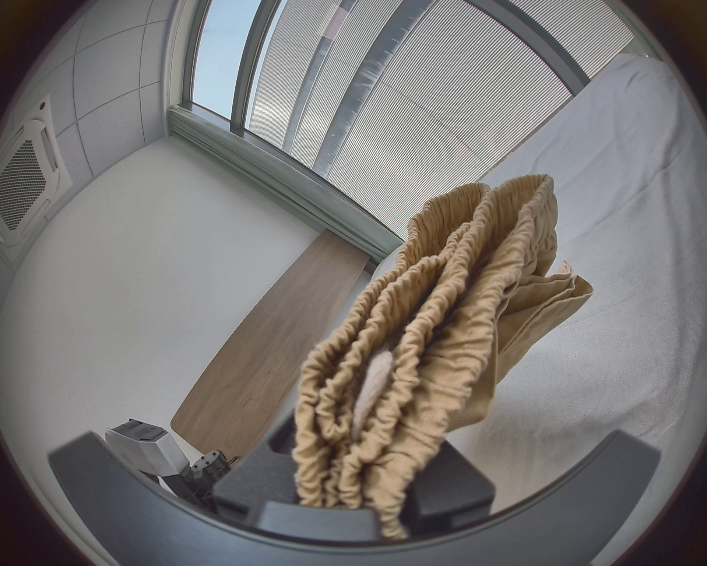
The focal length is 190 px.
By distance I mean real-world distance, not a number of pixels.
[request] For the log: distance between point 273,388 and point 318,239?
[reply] 95.2 centimeters.
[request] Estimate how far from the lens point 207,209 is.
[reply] 106.7 centimeters.
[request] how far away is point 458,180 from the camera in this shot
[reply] 87.4 centimeters.
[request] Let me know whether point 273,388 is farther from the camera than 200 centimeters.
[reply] No.
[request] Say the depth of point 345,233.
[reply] 129.4 centimeters.
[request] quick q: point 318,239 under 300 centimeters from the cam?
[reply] Yes.
